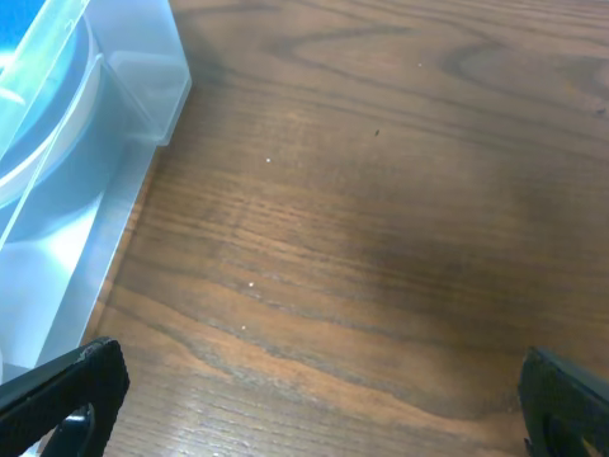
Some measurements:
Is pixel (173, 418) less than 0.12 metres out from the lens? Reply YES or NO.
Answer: NO
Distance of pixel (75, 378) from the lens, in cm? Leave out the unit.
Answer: 8.0
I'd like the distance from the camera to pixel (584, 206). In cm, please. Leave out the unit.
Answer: 25.8
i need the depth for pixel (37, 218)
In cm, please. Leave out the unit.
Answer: 24.2
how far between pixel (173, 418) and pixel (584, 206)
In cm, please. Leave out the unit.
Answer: 28.2
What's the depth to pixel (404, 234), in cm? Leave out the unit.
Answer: 26.1
